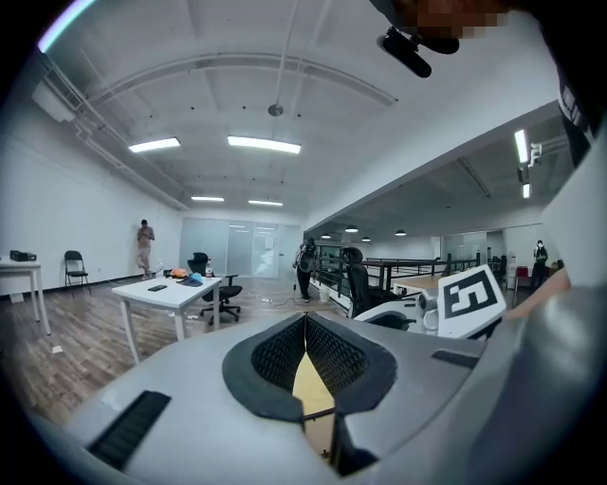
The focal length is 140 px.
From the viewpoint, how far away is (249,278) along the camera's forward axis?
548.6 centimetres

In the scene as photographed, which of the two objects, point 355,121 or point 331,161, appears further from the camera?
point 331,161

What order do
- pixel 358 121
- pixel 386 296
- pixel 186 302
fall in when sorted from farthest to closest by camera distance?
pixel 358 121 > pixel 386 296 > pixel 186 302

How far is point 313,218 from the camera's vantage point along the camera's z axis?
213.77 inches

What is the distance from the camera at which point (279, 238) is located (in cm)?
627.2

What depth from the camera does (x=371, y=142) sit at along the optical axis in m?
2.179

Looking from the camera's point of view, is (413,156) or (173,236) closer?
(413,156)

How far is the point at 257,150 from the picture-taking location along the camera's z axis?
10.863 ft

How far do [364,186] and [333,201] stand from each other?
1352 mm

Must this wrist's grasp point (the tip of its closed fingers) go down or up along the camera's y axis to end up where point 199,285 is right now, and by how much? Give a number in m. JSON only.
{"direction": "down", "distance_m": 0.331}

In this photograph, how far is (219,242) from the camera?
18.199 ft

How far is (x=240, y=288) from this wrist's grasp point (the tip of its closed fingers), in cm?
252.1

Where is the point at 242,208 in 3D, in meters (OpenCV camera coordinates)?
(-2.766, -1.465, 5.923)

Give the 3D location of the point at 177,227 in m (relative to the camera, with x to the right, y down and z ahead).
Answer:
(-5.430, -0.613, 4.930)

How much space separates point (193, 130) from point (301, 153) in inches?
106.93

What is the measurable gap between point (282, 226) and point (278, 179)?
6.989ft

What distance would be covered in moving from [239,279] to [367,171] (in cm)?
528.6

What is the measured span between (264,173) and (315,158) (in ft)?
6.200

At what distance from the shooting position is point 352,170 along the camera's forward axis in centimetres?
284.7

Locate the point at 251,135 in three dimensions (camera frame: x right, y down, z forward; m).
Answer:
(-1.242, -2.469, 2.773)

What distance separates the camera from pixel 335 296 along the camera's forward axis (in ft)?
11.198

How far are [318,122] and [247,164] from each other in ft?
8.375

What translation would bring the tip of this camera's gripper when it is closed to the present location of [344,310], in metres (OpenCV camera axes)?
(0.796, 1.345, 2.619)

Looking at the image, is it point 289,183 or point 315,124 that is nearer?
point 315,124

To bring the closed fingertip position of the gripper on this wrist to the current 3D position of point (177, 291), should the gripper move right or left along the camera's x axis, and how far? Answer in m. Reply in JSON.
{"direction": "left", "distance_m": 0.960}

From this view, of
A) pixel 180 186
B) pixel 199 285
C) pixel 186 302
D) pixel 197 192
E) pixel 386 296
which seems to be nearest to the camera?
pixel 186 302

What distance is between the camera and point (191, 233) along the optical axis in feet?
17.010
